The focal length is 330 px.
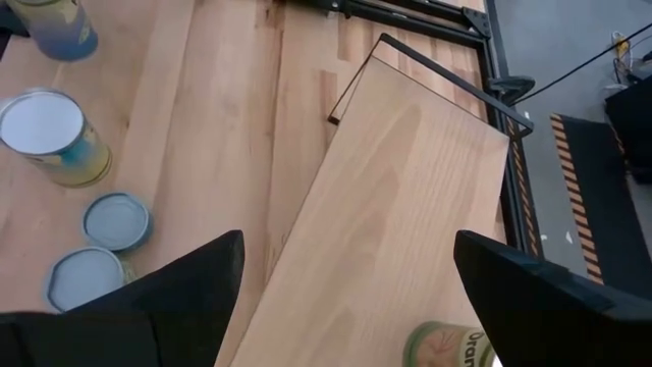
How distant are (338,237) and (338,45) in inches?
15.11

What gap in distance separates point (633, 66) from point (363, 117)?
328.0 centimetres

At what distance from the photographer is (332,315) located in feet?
0.90

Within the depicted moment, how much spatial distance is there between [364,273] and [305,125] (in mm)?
263

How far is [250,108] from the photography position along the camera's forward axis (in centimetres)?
47.1

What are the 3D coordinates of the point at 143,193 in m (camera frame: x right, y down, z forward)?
(-0.216, 0.009, 0.394)

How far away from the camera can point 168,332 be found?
6.3 cm

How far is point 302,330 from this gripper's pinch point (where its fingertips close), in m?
0.18

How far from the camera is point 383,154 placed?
0.34 metres

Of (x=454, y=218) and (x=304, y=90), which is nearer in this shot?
(x=454, y=218)

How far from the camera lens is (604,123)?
2175 mm

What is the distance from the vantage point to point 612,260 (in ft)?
5.84

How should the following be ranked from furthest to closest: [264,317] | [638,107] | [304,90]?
[638,107] → [304,90] → [264,317]

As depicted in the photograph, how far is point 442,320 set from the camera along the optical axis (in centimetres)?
30.8

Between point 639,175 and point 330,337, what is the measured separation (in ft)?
8.70

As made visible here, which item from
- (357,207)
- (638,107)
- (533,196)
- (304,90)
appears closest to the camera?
(357,207)

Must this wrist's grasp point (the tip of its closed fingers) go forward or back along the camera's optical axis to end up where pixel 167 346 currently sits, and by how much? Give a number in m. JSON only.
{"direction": "back", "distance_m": 0.047}

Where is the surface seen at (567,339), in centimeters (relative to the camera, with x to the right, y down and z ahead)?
(4.8, 3.1, 6.5)

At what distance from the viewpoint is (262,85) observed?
48.9 centimetres

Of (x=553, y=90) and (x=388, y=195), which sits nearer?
(x=388, y=195)

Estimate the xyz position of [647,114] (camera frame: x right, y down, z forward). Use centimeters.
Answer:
(196.9, -43.2, 199.2)

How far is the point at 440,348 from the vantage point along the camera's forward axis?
0.24m

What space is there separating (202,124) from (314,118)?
16.0 cm

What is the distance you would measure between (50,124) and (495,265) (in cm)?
37.6

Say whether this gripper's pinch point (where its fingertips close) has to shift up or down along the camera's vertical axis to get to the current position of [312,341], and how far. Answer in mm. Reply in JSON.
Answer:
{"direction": "down", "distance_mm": 105}

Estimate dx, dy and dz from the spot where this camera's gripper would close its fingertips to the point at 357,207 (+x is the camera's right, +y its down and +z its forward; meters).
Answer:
(0.021, 0.002, 0.203)
